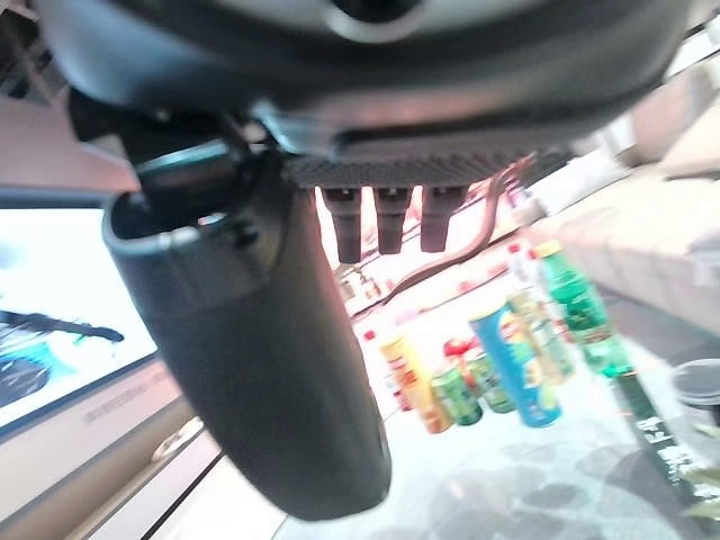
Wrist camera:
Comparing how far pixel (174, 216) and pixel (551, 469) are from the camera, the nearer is pixel (174, 216).
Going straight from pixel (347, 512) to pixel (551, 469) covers 0.441 m.
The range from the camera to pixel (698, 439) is 0.330 m.
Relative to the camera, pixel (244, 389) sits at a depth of 0.071 m.
